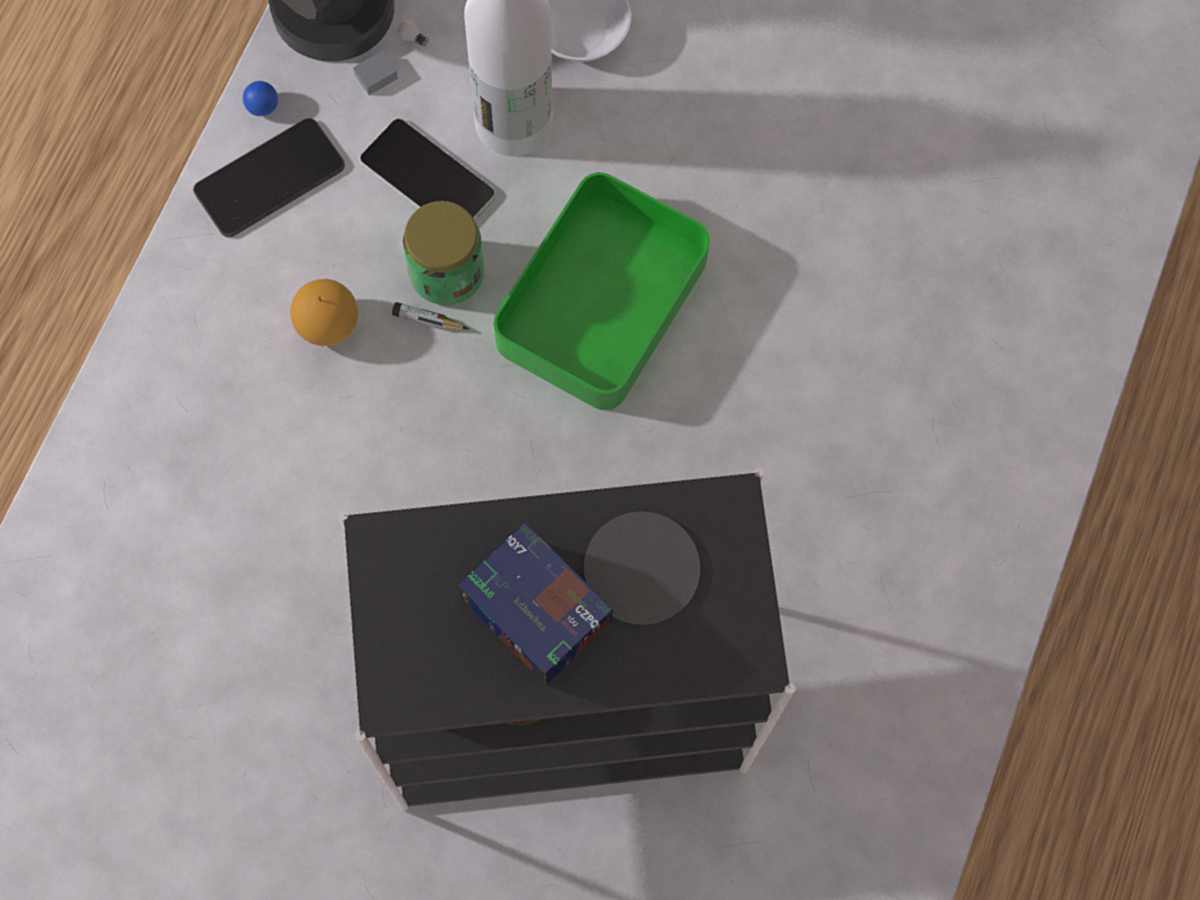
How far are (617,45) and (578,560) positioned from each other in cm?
80.7

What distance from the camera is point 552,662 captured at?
1.508m

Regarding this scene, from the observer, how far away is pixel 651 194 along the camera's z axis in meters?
2.158

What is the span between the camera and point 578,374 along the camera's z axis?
2088 millimetres

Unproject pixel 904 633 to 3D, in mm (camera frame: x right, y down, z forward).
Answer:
(317, 191, 2009)

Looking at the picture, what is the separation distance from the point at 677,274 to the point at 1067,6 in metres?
0.570

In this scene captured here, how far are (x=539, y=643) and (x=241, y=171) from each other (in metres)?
0.862

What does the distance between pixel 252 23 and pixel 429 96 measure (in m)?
1.096

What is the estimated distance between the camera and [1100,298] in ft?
6.982

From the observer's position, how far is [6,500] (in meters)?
2.920

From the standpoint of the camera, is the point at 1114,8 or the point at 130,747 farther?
the point at 1114,8

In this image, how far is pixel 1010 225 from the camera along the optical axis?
7.065 feet

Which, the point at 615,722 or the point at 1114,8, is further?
the point at 1114,8

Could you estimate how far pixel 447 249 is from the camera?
2023mm

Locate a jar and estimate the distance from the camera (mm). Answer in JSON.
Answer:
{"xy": [443, 253], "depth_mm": 2022}

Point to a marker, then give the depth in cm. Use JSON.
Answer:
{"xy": [425, 316], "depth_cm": 209.3}

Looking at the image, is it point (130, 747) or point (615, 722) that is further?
point (130, 747)

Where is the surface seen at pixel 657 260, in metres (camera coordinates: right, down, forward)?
(0.063, -0.209, 2.130)

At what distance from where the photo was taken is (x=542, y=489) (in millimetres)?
2051
